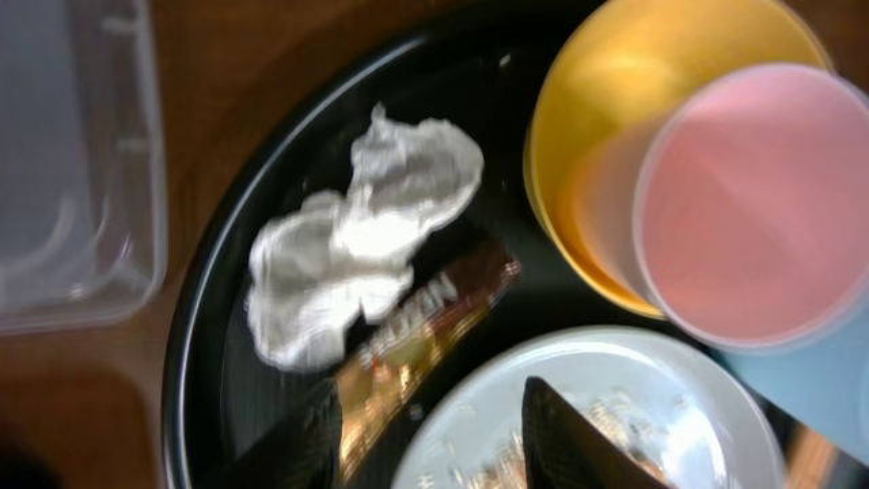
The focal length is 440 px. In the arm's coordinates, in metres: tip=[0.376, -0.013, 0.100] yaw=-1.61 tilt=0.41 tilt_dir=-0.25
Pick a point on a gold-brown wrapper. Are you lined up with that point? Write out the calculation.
Gold-brown wrapper: pixel (422, 333)
Where the gripper would land: (412, 310)
Error right in the image ≈ 0.004 m
Error up in the image ≈ -0.010 m
Image right, in the arm's axes = (cos(yaw), sin(yaw)) = (cos(-1.61), sin(-1.61)) = (-0.039, -0.999)
Image up, in the arm's axes = (-sin(yaw), cos(yaw)) = (0.999, -0.039)
Move = error right × image right + error up × image up = 0.004 × (-0.039, -0.999) + (-0.010) × (0.999, -0.039) = (-0.010, -0.004) m
Goal = tip + move = (0.376, -0.013) + (-0.010, -0.004) = (0.366, -0.017) m
Distance to move = √((-0.010)² + (-0.004)²) = 0.011 m
Lined up (within 0.02 m)? 0.011 < 0.02, so yes
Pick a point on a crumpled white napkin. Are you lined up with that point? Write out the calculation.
Crumpled white napkin: pixel (367, 232)
Where the gripper would land: (412, 310)
Error right in the image ≈ -0.018 m
Error up in the image ≈ 0.035 m
Image right, in the arm's axes = (cos(yaw), sin(yaw)) = (cos(-1.61), sin(-1.61)) = (-0.039, -0.999)
Image up, in the arm's axes = (-sin(yaw), cos(yaw)) = (0.999, -0.039)
Move = error right × image right + error up × image up = -0.018 × (-0.039, -0.999) + 0.035 × (0.999, -0.039) = (0.036, 0.017) m
Goal = tip + move = (0.376, -0.013) + (0.036, 0.017) = (0.412, 0.004) m
Distance to move = √(0.036² + 0.017²) = 0.040 m
Lined up (within 0.02 m)? 0.040 ≥ 0.02, so no
